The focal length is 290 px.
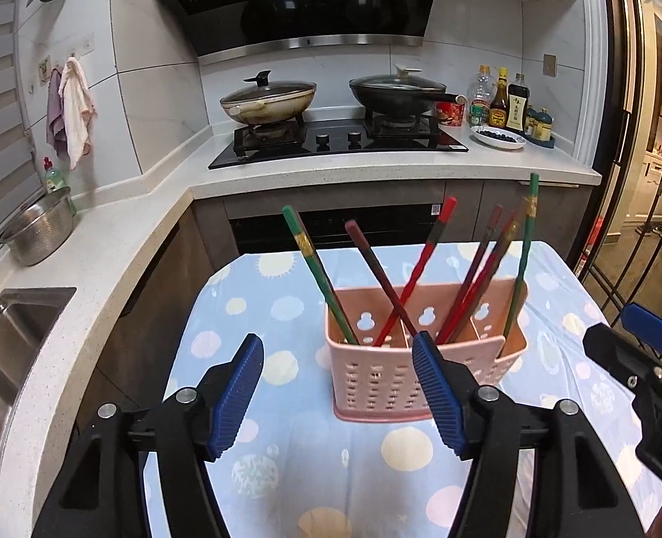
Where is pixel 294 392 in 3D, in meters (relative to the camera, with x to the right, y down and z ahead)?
(-0.043, 0.144, 0.320)

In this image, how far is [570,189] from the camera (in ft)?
2.33

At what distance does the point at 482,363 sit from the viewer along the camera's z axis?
0.708 feet

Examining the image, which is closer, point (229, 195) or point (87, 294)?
point (87, 294)

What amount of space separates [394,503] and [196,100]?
52.04 inches

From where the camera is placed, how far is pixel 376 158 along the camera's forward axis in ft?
2.35

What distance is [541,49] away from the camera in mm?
730

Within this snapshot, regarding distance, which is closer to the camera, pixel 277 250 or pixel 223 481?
pixel 223 481

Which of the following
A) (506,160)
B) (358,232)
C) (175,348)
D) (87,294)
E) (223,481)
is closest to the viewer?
(358,232)

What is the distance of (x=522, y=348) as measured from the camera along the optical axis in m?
0.23

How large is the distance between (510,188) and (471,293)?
67.9cm

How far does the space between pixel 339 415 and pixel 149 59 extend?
100.2 cm

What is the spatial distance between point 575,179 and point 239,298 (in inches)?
40.41

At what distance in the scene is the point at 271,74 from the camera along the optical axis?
0.98 metres

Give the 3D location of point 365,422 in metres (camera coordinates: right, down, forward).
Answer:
(0.037, 0.167, 0.286)

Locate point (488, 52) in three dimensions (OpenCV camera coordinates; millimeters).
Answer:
(698, -956, 894)

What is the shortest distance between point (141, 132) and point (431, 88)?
33.31 inches

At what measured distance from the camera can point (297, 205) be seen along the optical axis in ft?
2.46

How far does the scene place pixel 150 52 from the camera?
57.5 centimetres

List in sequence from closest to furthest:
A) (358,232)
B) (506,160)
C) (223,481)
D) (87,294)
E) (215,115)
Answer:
(358,232) → (223,481) → (87,294) → (506,160) → (215,115)

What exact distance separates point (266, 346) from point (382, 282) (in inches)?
8.65

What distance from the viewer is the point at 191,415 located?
0.222ft

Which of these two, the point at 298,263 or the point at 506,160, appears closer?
the point at 298,263
